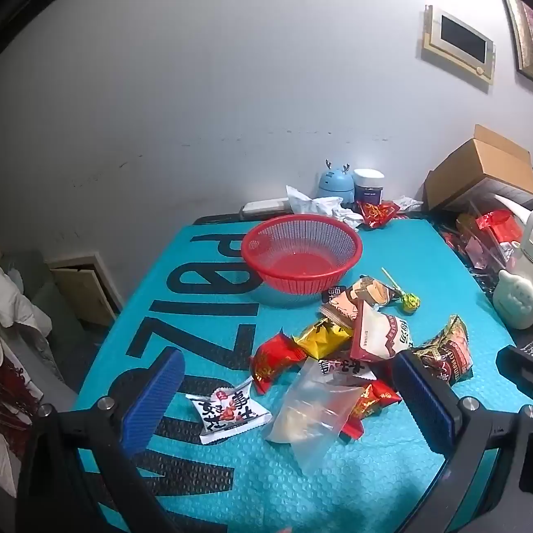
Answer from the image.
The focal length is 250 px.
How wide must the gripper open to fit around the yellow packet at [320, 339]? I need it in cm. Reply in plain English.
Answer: roughly 4.3 cm
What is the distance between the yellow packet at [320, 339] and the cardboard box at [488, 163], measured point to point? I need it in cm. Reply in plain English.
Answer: About 47.6 cm, straight-line.
